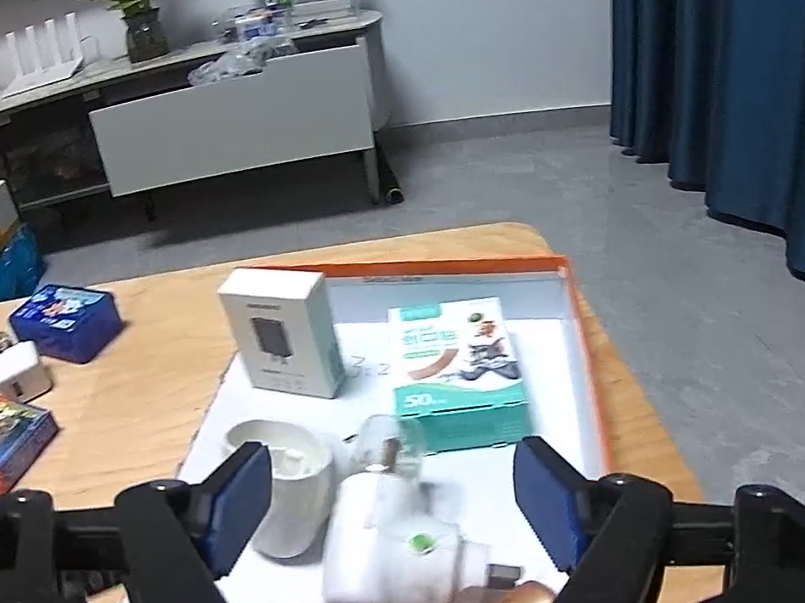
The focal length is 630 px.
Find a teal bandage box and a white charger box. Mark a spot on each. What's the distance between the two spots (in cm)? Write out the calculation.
Teal bandage box: pixel (454, 363), depth ~ 34.9 cm
White charger box: pixel (280, 316), depth ~ 35.4 cm
Offset in the image plane ~ 10.1 cm
Depth offset = 35.4 - 34.9 = 0.5 cm
Straight-line distance = sqrt(offset in the image plane**2 + depth offset**2) = sqrt(10.1**2 + 0.5**2) = 10.1 cm
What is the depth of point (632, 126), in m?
1.652
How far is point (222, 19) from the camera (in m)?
1.413
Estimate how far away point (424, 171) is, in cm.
172.6
